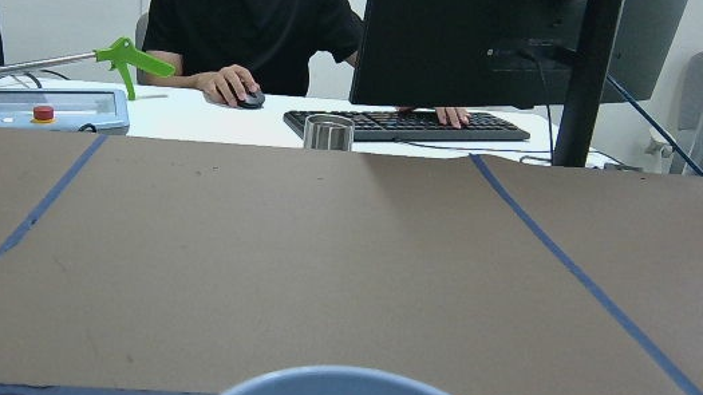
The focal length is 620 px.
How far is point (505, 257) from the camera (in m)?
0.463
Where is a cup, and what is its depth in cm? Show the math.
Pixel: (326, 130)
Edges: (304, 131), (352, 133)
Span in pixels = √((352 - 304)² + (133 - 131)²) = 48 px
Real span ≈ 5.5 cm
Depth = focal length × real span / span in pixels = 620 × 5.5 / 48 = 71.0 cm
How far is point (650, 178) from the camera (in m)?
0.675
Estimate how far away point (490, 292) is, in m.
0.411
